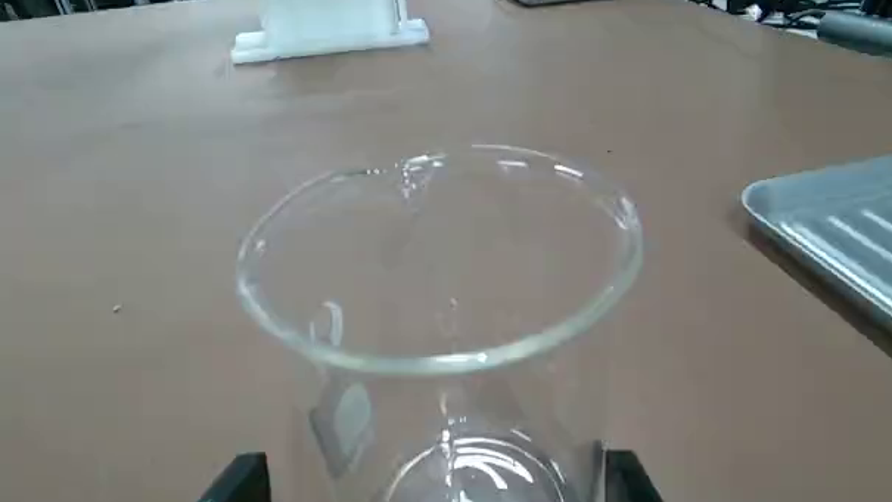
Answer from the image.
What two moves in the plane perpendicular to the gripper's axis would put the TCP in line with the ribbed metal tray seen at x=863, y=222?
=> Right 20.0 cm, then up 5.5 cm
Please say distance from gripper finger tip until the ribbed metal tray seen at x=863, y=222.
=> About 24.5 cm
